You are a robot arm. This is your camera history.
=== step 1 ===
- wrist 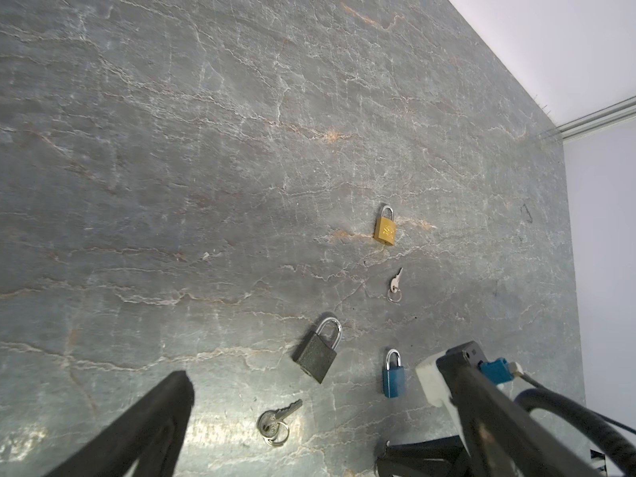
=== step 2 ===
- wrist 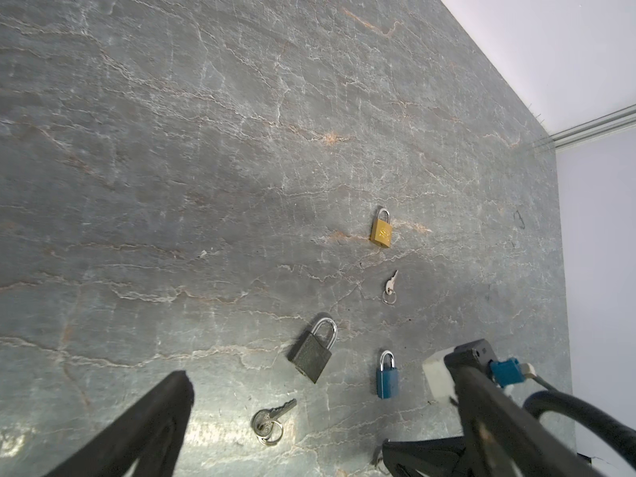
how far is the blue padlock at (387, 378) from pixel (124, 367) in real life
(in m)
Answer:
0.231 m
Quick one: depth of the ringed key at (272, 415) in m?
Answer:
0.220 m
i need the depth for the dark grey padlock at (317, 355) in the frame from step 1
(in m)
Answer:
0.233 m
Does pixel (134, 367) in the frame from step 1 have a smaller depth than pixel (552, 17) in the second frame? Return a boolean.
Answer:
True
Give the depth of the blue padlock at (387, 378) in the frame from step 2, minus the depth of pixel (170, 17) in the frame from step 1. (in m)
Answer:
0.064 m
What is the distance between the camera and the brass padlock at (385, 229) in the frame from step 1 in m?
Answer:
0.299 m
